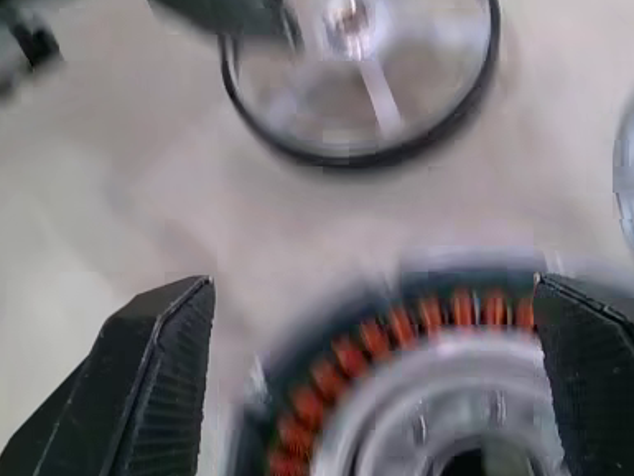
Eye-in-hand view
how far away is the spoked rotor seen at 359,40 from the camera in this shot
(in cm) about 18.4 centimeters
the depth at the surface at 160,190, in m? about 0.200 meters
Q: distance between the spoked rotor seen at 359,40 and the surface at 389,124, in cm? about 2.6 centimeters
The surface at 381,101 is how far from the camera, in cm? about 18.1 centimeters
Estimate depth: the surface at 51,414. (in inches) about 2.6 inches
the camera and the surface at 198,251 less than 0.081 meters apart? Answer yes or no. no
